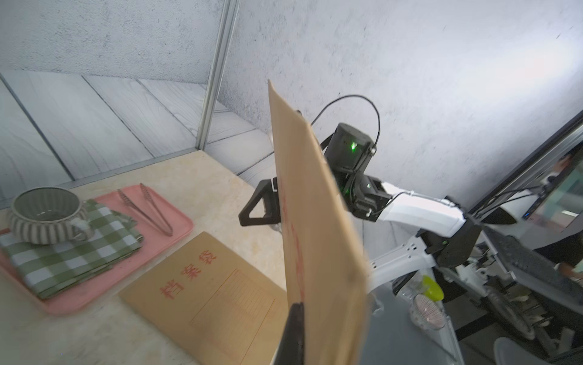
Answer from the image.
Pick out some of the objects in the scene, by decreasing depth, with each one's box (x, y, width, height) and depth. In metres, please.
1. black keyboard: [483, 227, 100, 78]; 0.555 m
2. pink tray: [0, 185, 194, 130]; 0.371 m

